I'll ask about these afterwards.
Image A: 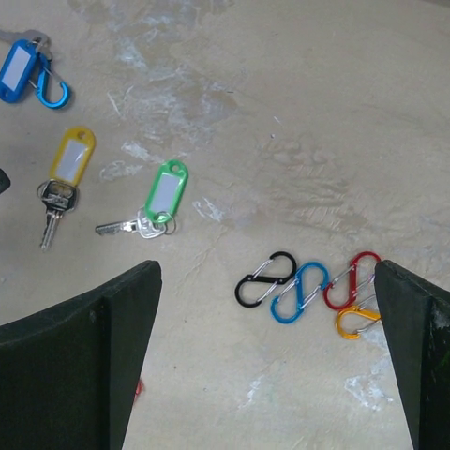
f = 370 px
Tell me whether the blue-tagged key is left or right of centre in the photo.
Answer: Left
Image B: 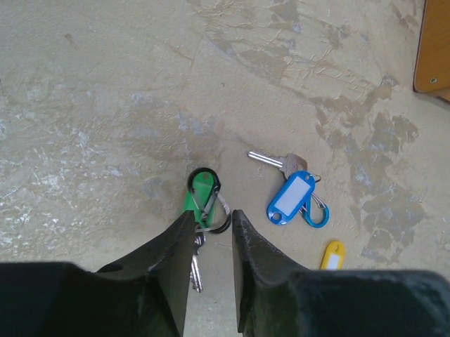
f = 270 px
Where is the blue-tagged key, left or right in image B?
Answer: Right
